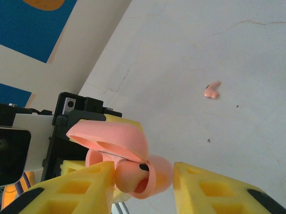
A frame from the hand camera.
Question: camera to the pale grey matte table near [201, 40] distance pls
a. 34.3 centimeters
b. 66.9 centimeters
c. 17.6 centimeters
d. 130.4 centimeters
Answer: a

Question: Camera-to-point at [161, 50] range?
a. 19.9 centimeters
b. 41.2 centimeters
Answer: b

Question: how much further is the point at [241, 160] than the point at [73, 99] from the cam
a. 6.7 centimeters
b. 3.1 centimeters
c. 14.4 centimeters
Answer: a

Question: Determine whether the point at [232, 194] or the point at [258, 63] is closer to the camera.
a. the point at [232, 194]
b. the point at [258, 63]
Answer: a

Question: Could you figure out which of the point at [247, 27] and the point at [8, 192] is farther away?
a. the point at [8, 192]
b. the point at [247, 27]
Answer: a

